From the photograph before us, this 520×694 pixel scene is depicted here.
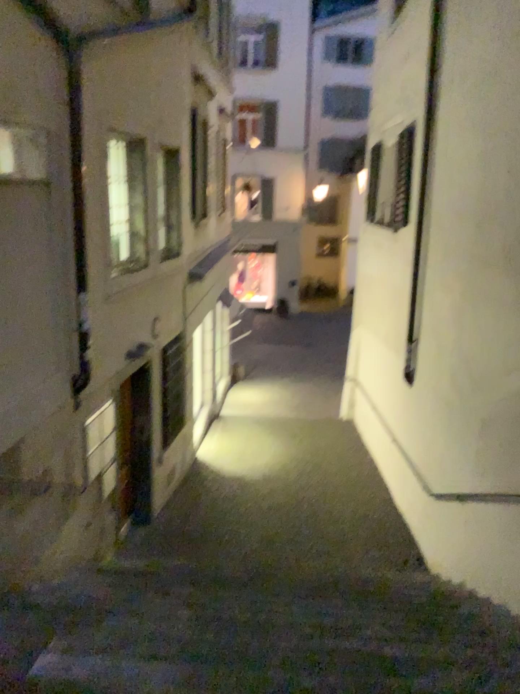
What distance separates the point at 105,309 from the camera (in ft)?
16.2

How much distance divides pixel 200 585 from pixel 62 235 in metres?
2.77

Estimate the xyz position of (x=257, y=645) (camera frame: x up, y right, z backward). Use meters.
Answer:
(-1.38, -0.01, -2.60)

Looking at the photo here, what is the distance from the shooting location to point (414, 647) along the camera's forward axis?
8.96 ft

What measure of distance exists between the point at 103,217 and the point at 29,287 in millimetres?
1027

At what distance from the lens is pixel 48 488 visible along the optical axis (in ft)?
14.4

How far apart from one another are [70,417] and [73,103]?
2408 mm

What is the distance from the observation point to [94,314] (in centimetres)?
477

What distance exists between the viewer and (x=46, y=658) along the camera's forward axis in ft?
7.34

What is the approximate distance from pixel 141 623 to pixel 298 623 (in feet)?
2.68

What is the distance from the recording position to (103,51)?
14.7 feet

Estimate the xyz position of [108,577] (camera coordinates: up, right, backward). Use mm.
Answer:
(-1767, -1119, -4285)

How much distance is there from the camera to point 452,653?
2672mm

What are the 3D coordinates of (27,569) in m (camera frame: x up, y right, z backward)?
(-1.62, -1.63, -4.06)

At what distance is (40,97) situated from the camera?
388 centimetres

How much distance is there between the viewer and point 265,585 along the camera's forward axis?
13.8 feet
